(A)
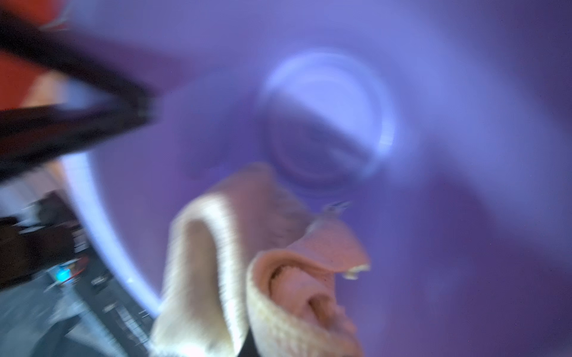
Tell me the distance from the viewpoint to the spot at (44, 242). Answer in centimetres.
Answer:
Approx. 33.1 cm.
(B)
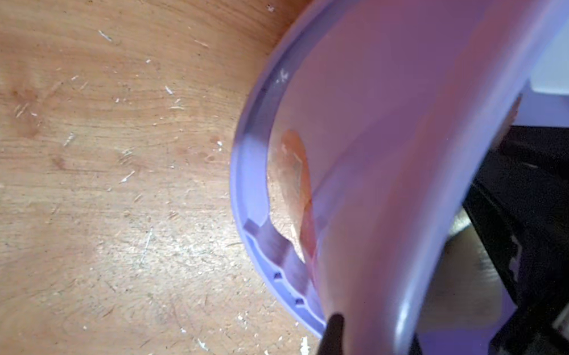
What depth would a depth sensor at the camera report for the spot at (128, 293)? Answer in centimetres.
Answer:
Approx. 27.6 cm.
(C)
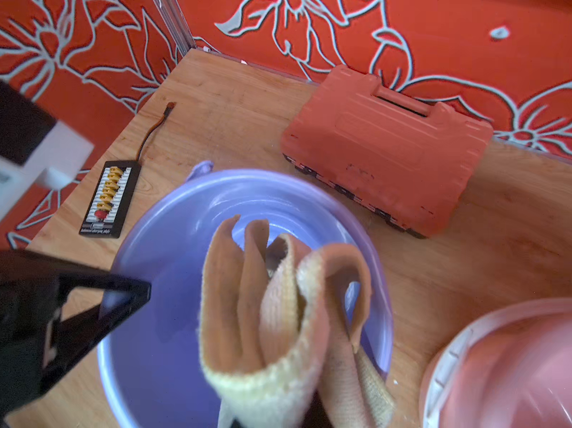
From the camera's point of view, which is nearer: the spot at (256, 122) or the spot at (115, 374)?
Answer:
The spot at (115, 374).
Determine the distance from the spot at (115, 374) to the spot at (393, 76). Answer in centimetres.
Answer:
Approx. 53.1 cm.
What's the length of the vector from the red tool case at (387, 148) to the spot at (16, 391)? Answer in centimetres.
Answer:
Approx. 40.9 cm.
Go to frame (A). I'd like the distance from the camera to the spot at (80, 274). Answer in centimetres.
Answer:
Approx. 34.4 cm.
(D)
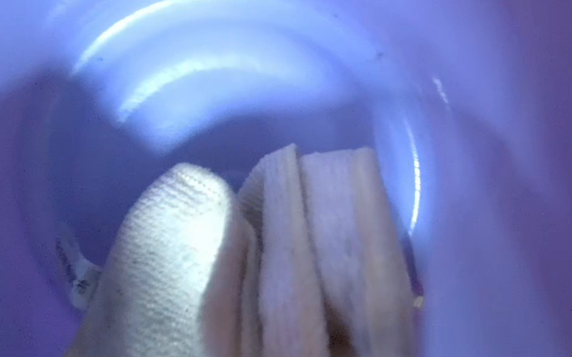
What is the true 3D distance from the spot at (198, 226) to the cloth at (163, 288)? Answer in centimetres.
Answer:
Approx. 1.8 cm.
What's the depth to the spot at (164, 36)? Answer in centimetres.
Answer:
Approx. 10.3 cm.
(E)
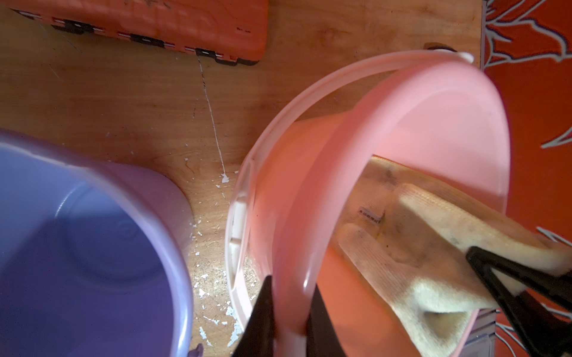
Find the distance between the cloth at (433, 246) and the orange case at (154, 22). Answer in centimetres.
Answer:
Approx. 36.1 cm.
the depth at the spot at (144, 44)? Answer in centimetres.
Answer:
Approx. 25.6 cm.
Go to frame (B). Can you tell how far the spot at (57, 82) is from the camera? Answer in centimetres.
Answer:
Approx. 22.4 cm.
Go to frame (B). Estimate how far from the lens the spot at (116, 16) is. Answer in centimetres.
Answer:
Approx. 21.8 cm.
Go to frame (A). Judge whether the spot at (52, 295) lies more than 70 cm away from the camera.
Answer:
No.
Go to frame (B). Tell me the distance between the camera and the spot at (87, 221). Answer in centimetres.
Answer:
Approx. 25.4 cm.
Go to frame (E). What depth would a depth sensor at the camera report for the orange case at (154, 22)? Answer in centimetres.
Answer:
Approx. 21.2 cm.
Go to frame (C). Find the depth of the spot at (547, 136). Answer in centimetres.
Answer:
Approx. 38.6 cm.
